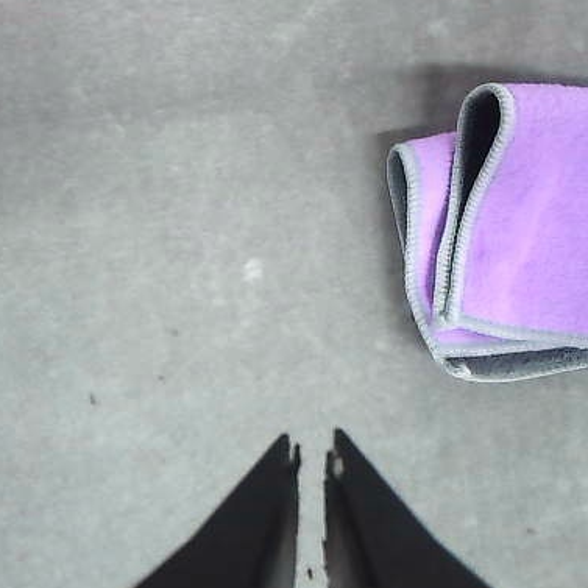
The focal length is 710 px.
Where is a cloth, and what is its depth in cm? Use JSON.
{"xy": [527, 209], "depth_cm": 31.8}
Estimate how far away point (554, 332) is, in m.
0.334
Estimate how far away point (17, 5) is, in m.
0.289
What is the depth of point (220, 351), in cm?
31.1
